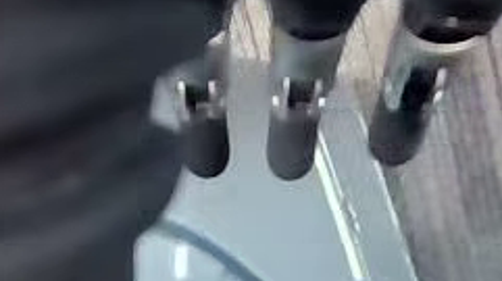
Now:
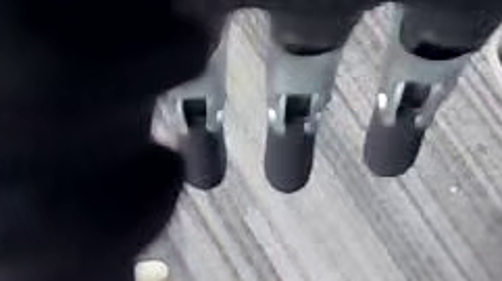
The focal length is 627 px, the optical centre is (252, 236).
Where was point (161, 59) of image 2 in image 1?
on the gripper
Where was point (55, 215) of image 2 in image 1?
on the gripper
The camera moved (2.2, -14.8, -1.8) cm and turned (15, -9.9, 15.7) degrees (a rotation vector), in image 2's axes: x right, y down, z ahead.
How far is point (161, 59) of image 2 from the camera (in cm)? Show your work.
In image 1: it moves with the camera, so can't triangulate
Depth ≈ 5.5 cm
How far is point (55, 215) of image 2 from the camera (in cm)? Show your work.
In image 1: it moves with the camera, so can't triangulate
Depth ≈ 4.9 cm
